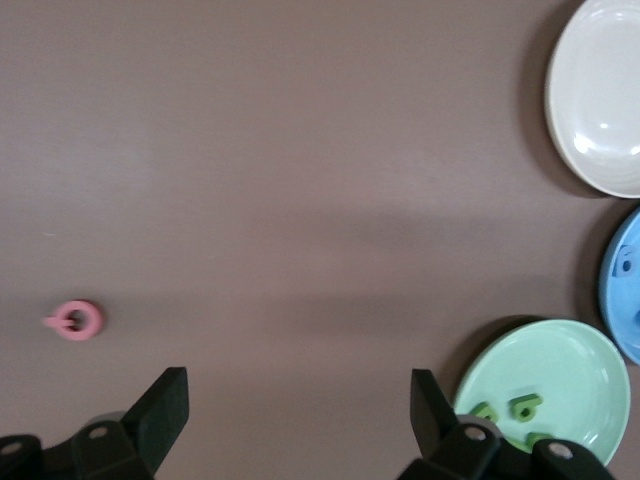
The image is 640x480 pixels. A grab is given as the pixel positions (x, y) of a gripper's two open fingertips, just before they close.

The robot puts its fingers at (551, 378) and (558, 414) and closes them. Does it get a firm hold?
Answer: No

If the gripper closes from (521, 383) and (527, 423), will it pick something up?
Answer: Yes

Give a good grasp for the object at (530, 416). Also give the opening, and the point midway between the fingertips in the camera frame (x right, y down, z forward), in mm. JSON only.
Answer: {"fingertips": [[512, 430], [530, 378]], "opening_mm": 58, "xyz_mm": [206, 167, 400]}

